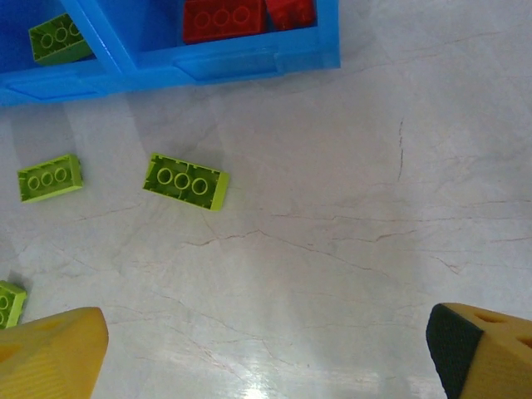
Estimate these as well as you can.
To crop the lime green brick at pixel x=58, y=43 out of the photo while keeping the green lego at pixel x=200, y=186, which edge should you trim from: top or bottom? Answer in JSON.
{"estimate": "top"}
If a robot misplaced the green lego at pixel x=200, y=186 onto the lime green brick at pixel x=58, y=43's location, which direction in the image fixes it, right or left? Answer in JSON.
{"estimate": "right"}
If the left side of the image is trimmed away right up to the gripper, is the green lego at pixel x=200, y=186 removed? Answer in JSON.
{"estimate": "yes"}
